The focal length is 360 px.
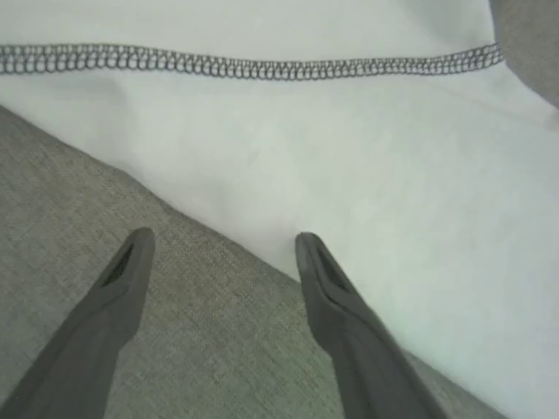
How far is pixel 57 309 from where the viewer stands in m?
0.090

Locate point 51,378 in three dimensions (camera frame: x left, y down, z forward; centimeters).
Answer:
(3.9, 2.9, 5.4)

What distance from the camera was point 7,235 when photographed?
89 mm

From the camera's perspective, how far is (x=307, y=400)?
109 millimetres

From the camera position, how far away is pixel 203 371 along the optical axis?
0.102m

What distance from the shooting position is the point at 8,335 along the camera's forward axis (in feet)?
0.276

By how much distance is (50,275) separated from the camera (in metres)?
0.092

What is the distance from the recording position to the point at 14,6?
92mm

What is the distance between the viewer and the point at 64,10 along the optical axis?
0.323 feet

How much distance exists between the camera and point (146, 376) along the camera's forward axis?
97 millimetres
